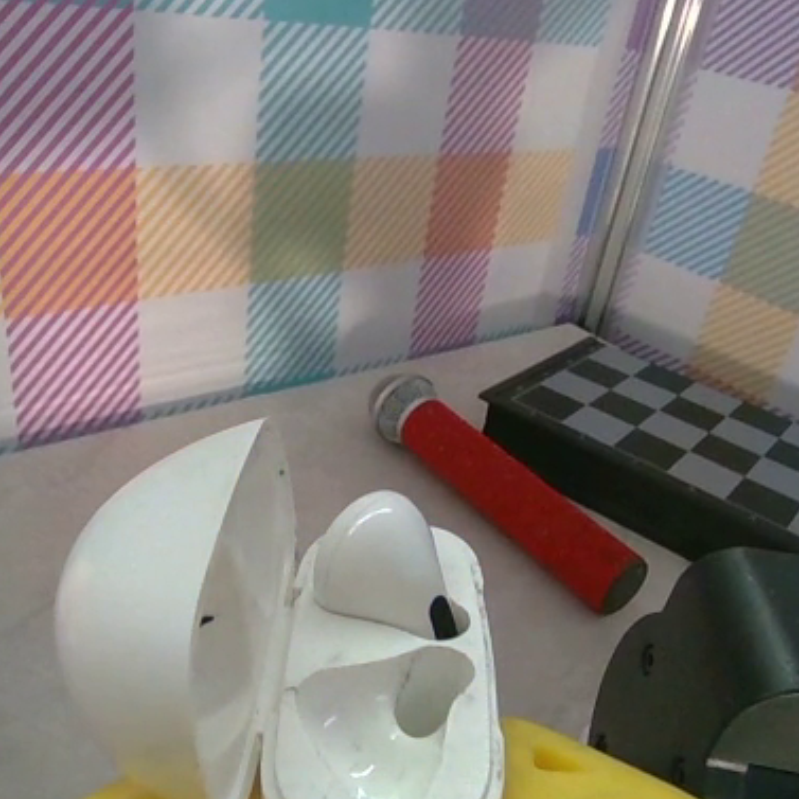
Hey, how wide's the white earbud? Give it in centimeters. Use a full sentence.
Side to side, the width of the white earbud is about 1.3 cm.

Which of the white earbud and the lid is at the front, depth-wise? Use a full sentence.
Out of the white earbud and the lid, closest to the camera is the lid.

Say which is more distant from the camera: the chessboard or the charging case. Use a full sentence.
Of the chessboard and the charging case, the camera is farther from the chessboard.

